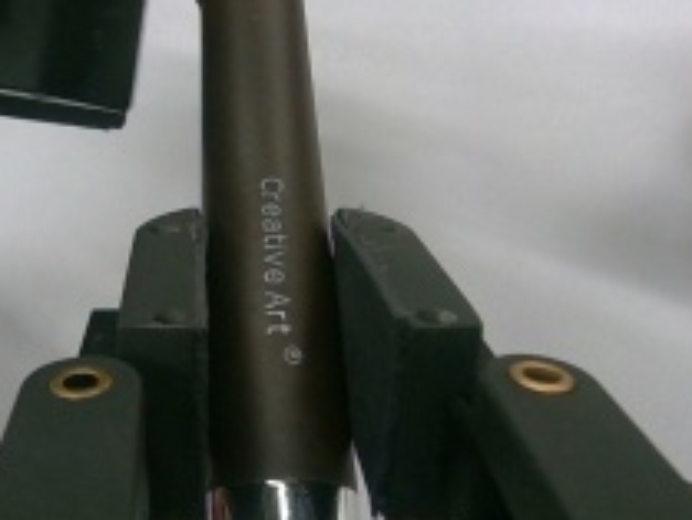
Need depth of point (332, 183) from the camera. Round it. Answer: 23 centimeters
How far is point (395, 61) away from the long handle at pixel (269, 223)? Round it. Answer: 18 centimeters
Let me know the depth of point (395, 61). Round it. Answer: 26 centimeters
